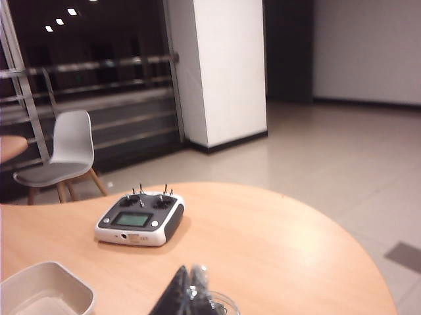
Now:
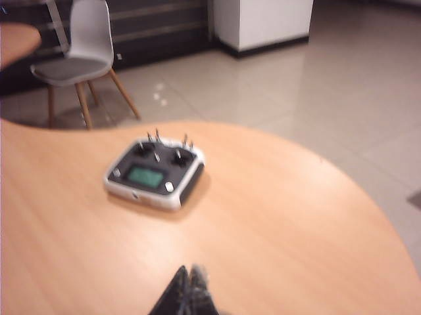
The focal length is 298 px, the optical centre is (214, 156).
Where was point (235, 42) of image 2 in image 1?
[204, 140]
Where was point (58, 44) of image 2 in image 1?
[38, 157]
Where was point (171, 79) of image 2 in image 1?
[148, 176]
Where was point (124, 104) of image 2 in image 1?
hidden
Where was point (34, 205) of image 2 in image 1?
[28, 260]
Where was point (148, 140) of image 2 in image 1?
[133, 194]
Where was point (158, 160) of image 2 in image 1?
[143, 206]
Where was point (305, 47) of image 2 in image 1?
[266, 140]
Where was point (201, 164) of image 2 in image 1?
[181, 205]
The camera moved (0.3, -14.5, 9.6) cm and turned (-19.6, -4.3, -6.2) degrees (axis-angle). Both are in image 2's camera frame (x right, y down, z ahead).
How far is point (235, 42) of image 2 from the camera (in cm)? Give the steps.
Same point in image 1: (204, 140)
Lens distortion: small
Without the rotation = (204, 140) rotated by (19.6, 4.3, 6.2) degrees = (234, 32)
Parallax in y = 32 - 42 = -10 px
Pixels from centre = 32 - 156 = -124 px
Depth = (focal length * move down - pixels from centre * move ahead) / parallax = (298 * (-14.5) - (-124) * 9.6) / (-10) = (-4321 - (-1190.4)) / (-10) = -3130.6 / (-10) = 313.1 cm
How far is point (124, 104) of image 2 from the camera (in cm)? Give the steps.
Same point in image 1: hidden, so can't triangulate
Depth by eye ≈ 248.8 cm
